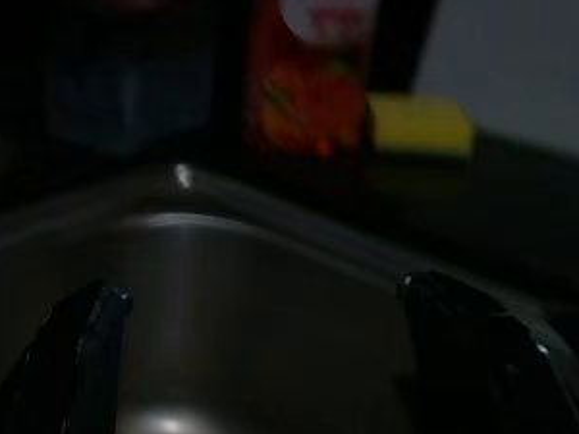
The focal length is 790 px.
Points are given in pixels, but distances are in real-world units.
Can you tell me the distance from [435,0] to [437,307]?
65.0 cm

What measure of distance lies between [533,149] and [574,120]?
0.122 feet

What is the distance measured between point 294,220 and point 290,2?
148mm

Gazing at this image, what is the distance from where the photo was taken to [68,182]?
51.7 cm

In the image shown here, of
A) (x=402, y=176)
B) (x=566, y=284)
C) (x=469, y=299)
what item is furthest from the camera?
(x=402, y=176)

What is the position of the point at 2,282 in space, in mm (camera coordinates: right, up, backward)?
(-174, -40, -464)

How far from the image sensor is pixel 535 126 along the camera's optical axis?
0.67 m

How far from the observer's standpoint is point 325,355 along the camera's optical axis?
1.734 ft

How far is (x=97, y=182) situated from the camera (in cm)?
53.3

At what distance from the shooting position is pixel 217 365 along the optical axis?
578 millimetres

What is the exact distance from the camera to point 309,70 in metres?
0.56

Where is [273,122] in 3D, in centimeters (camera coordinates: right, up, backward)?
(-1.2, 6.9, -57.0)

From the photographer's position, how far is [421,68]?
2.348 feet

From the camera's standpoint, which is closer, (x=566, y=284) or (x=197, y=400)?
(x=566, y=284)

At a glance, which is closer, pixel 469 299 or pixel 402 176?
pixel 469 299

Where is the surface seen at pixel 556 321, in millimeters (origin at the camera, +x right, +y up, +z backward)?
(143, -56, -448)

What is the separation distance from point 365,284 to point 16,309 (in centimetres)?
21.9

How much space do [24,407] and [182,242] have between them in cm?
47.0

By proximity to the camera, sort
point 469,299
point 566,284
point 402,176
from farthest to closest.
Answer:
point 402,176, point 566,284, point 469,299

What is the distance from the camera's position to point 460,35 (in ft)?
2.29

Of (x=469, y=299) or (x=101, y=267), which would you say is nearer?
(x=469, y=299)

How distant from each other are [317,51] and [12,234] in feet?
0.80

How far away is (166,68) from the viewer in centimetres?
56.6
